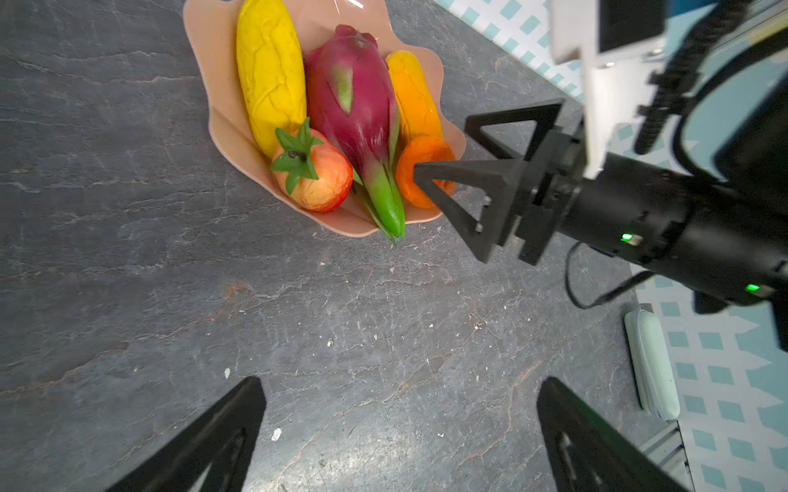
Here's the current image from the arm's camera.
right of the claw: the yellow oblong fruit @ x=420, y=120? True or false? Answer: True
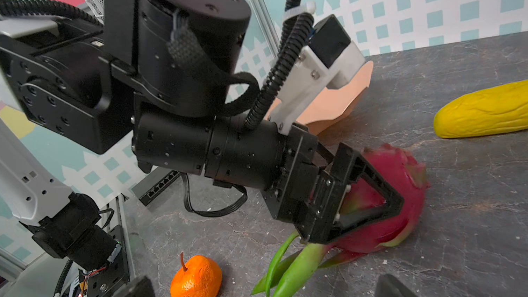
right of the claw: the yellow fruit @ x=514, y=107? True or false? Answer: True
